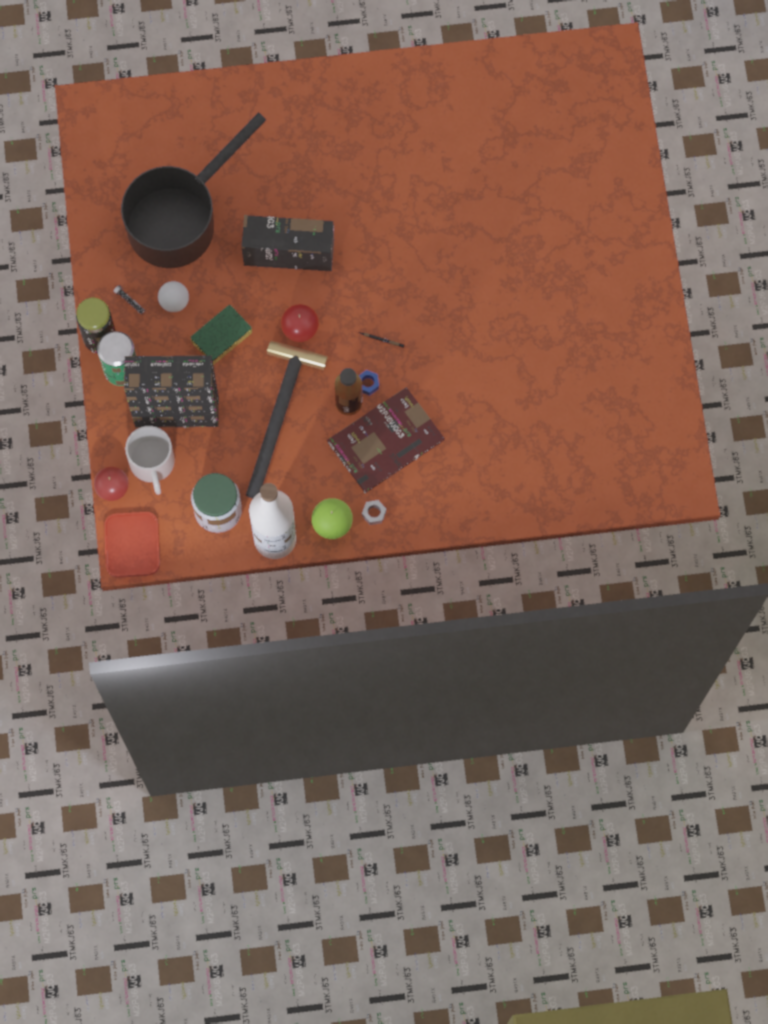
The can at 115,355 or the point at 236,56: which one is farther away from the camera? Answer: point at 236,56
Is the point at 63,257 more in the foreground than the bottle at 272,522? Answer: nope
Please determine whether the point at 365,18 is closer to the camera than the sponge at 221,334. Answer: nope
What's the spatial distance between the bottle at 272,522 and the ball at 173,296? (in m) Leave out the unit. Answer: 0.5
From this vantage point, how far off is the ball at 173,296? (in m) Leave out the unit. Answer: 4.6
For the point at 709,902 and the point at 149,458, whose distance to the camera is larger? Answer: point at 709,902
